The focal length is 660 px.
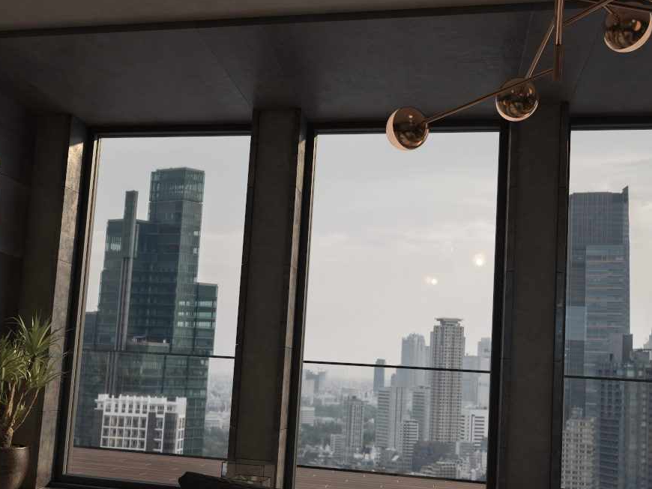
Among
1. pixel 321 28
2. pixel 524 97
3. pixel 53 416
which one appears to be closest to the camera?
pixel 524 97

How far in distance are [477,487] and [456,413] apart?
1.76 feet

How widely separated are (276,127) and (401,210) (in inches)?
44.8

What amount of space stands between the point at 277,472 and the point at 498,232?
2.38 m

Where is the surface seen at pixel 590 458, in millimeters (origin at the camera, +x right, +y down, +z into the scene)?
(1848, 1487, 4508)

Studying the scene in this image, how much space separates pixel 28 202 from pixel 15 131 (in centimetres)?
55

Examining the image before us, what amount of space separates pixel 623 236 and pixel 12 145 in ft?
15.3

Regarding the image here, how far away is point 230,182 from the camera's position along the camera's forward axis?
5.45 metres

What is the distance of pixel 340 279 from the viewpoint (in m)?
5.11

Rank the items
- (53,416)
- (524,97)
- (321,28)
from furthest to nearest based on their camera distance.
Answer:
(53,416) → (321,28) → (524,97)

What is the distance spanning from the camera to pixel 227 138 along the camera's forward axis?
5532 millimetres

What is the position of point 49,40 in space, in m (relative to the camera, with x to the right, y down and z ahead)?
(-1.76, -1.28, 4.34)

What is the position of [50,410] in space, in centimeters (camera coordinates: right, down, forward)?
(-219, 131, 510)

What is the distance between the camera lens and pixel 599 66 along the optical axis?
168 inches

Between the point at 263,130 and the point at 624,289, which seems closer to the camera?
the point at 624,289

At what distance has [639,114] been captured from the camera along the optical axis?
4.92 meters

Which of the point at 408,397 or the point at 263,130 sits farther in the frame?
the point at 263,130

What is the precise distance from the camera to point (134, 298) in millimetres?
5387

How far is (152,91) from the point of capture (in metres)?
4.99

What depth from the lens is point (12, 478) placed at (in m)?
4.35

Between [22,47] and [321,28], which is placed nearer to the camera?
[321,28]

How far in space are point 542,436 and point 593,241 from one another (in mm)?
1468

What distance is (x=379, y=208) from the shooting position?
17.0 feet
